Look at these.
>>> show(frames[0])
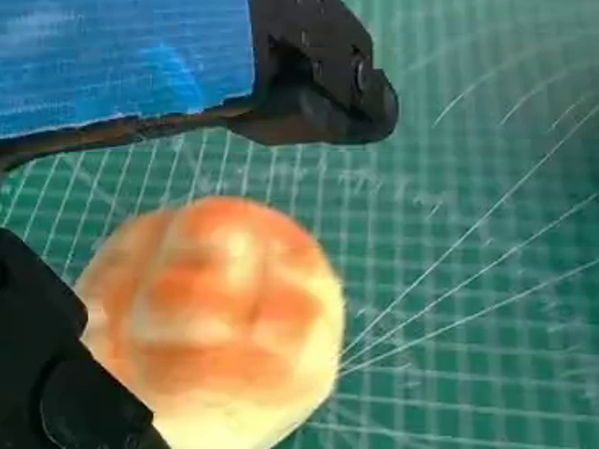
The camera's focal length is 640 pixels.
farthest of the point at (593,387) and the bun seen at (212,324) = point at (593,387)
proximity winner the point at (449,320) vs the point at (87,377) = point at (87,377)
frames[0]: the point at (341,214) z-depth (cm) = 23.3
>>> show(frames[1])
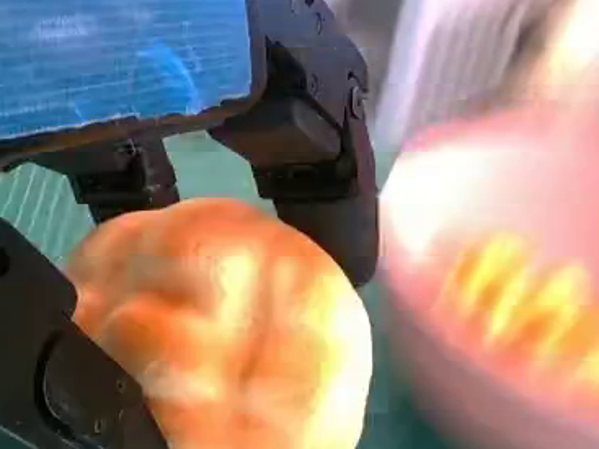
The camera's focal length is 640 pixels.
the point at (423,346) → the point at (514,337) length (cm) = 4.8
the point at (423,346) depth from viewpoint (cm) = 25.1
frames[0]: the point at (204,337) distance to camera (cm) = 15.4
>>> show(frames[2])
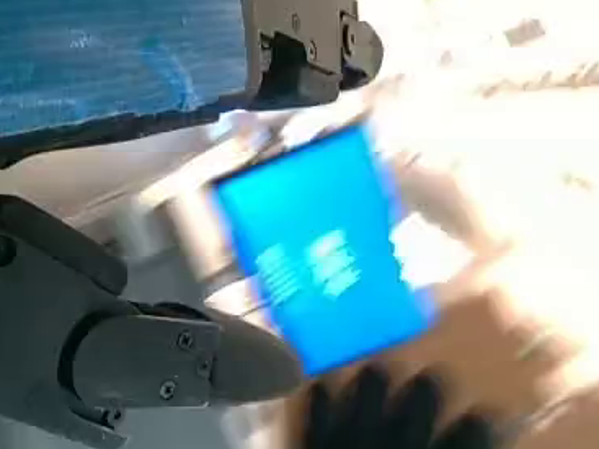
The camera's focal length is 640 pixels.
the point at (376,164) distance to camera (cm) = 133.0
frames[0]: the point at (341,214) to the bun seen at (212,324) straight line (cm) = 9.0
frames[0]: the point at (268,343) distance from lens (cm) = 15.7
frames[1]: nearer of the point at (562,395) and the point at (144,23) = point at (144,23)
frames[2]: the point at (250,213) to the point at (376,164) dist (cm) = 27.8
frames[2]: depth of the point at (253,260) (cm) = 137.4
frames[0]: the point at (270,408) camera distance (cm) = 15.7
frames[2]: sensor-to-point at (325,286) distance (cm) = 141.7
